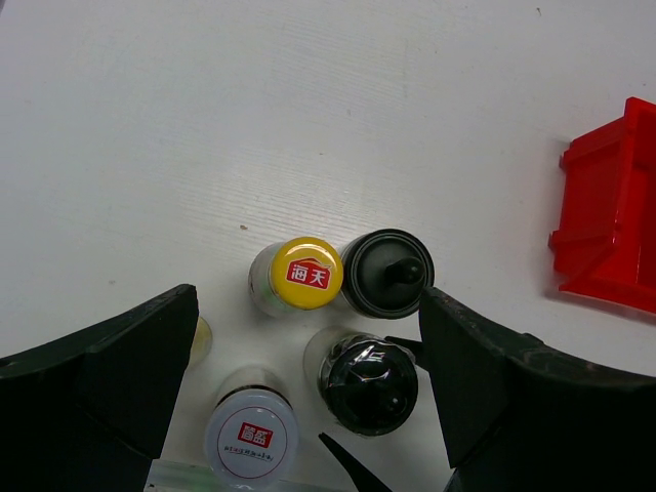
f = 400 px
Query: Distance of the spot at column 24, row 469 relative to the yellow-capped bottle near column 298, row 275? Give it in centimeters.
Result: 12 cm
